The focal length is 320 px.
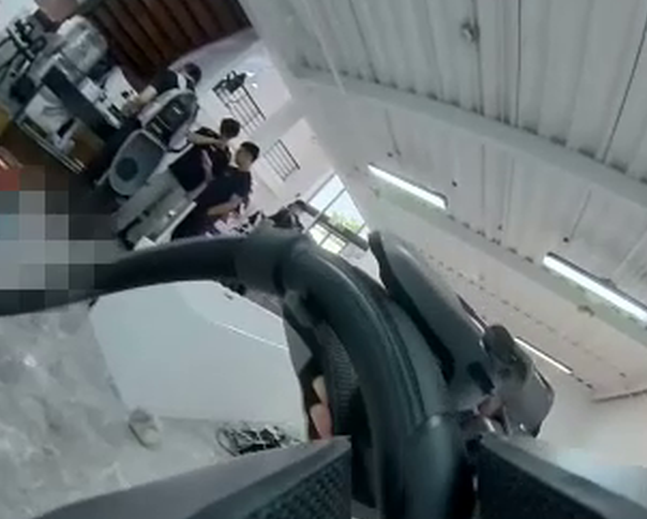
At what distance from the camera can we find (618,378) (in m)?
3.594

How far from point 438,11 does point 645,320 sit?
302.3cm

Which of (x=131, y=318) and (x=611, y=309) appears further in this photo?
(x=611, y=309)

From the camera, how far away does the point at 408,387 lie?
0.123m

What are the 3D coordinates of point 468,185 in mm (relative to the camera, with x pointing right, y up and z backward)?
(1547, 844, -3282)

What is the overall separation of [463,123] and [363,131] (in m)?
1.922

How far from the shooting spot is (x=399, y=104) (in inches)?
111.41

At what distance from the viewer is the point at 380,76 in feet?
9.772

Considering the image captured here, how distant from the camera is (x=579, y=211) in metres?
2.190

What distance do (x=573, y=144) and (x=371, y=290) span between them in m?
2.523

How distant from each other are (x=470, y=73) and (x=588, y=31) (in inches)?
38.87

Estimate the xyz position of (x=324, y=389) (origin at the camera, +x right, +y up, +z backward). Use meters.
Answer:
(-0.001, -0.071, -0.174)

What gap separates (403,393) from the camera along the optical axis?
12.1cm

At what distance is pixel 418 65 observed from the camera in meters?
2.465

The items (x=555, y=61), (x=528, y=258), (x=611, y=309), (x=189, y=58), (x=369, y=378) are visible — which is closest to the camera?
(x=369, y=378)

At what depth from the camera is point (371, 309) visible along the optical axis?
15.4 centimetres

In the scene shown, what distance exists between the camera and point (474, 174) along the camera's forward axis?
10.018 ft

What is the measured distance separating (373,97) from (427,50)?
831 millimetres

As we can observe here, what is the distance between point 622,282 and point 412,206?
2.851 m

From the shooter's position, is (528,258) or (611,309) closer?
(611,309)

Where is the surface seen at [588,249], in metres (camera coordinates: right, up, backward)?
(2.479, 0.132, -2.418)

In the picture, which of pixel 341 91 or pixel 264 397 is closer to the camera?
pixel 264 397

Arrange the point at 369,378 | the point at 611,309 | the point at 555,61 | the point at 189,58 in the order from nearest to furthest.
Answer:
1. the point at 369,378
2. the point at 555,61
3. the point at 611,309
4. the point at 189,58
